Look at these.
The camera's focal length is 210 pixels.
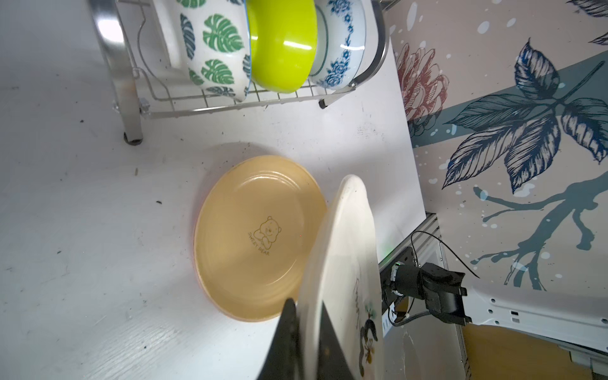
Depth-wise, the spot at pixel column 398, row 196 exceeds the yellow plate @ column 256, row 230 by 287mm.
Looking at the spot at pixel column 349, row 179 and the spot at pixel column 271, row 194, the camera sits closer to the spot at pixel column 349, row 179.
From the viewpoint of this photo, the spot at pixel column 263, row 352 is 299mm away.
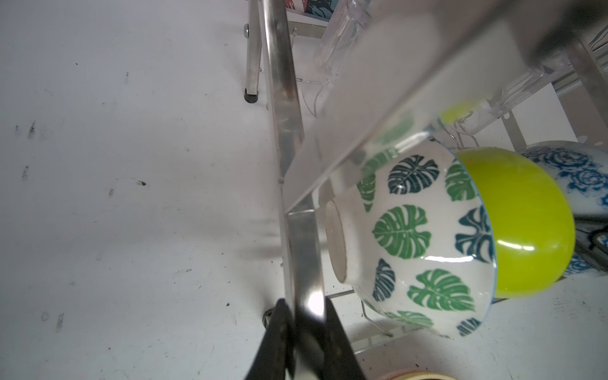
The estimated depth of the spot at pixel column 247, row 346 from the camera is 185mm.
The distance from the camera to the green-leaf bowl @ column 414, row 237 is 100mm.
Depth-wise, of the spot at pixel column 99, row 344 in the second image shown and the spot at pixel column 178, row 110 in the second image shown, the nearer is the spot at pixel column 99, row 344 in the second image shown.
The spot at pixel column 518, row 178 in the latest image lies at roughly 132mm from the camera.
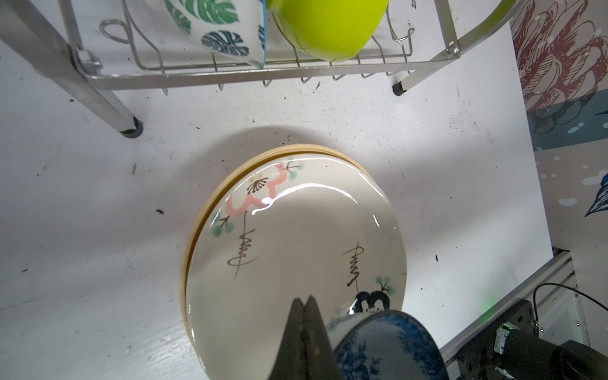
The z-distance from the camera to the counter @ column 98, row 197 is 162mm.
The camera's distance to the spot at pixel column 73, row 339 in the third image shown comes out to 151mm.
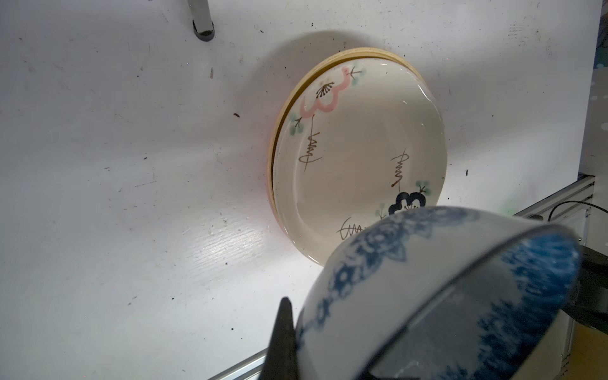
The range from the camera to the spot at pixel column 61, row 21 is 150mm.
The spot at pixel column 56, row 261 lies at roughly 172mm from the camera.
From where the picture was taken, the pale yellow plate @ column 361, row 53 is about 188mm away.
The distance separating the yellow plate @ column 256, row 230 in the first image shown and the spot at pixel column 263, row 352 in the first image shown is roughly 162mm.
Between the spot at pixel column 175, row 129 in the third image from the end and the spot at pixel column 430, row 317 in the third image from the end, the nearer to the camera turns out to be the spot at pixel column 430, row 317 in the third image from the end.
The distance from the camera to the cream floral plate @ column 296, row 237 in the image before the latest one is 196mm.
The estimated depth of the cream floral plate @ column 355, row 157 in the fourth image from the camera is 223mm.
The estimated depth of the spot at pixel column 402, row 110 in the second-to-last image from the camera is 299mm.
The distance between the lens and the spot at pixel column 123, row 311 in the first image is 212mm.
